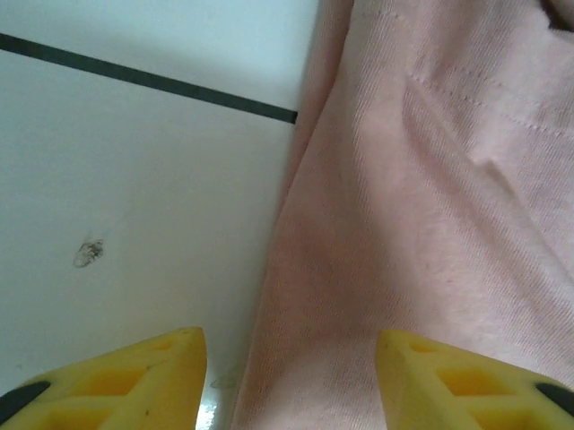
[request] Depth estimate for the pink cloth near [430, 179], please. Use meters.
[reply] 0.117 m
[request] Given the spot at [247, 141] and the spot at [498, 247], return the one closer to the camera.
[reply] The spot at [247, 141]
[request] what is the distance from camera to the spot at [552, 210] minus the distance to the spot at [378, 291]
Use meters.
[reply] 0.022 m
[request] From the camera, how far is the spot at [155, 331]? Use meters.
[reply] 0.097 m
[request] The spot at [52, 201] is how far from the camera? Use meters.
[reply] 0.090 m
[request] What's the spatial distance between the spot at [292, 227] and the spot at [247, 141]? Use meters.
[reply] 0.028 m
